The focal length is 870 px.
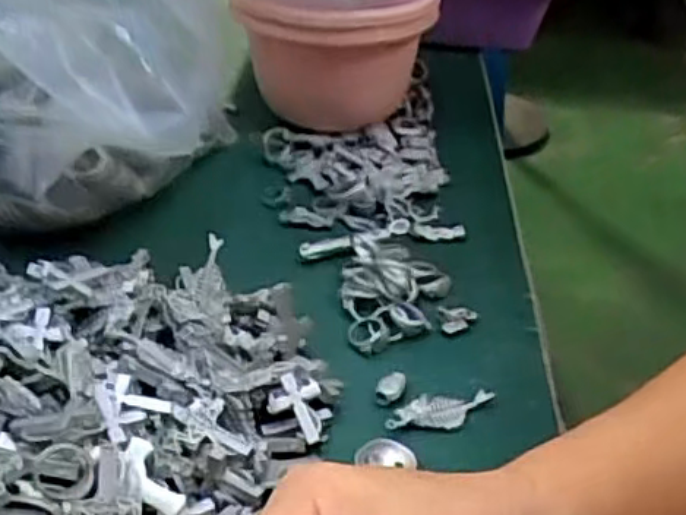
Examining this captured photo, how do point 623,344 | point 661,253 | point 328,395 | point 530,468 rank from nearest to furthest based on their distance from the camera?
point 530,468 → point 328,395 → point 623,344 → point 661,253

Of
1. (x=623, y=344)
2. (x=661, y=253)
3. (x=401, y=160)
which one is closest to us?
(x=401, y=160)

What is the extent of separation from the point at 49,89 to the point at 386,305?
0.21 meters

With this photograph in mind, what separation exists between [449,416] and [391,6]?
28.4 cm

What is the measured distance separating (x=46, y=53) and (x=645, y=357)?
1362mm

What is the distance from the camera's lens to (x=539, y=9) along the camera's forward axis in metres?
0.73

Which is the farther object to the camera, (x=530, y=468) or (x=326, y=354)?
(x=326, y=354)

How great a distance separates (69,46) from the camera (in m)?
0.47

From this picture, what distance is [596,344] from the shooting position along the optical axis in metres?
1.56

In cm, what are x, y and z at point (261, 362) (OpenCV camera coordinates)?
(-4.0, 5.2, 42.7)

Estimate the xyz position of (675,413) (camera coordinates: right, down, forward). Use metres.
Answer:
(0.123, 0.058, 0.315)

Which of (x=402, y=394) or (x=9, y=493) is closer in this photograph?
(x=9, y=493)

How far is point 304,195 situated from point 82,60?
0.17 m

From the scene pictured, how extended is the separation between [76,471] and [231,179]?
0.30 m

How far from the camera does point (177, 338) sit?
0.42 metres

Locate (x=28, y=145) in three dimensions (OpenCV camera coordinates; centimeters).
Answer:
(-17.3, -6.1, 48.9)

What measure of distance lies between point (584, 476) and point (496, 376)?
0.537ft

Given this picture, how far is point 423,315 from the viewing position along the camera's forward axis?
0.48m

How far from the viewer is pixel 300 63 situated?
0.61 meters

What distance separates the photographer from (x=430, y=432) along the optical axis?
1.369 feet

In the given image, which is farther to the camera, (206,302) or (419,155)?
(419,155)

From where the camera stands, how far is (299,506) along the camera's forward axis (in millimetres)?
249

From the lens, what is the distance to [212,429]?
0.37 m
